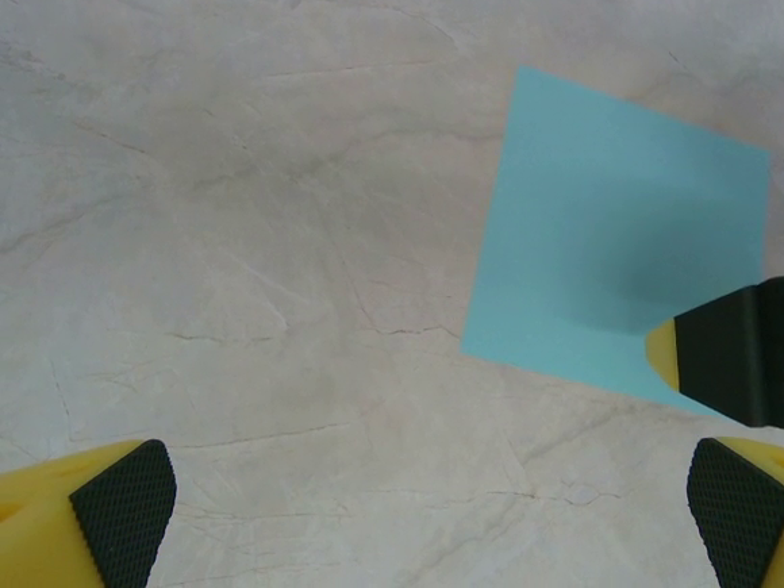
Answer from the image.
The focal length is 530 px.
fingers to the teal paper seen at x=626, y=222 how far
Use meters. Answer: 0.279
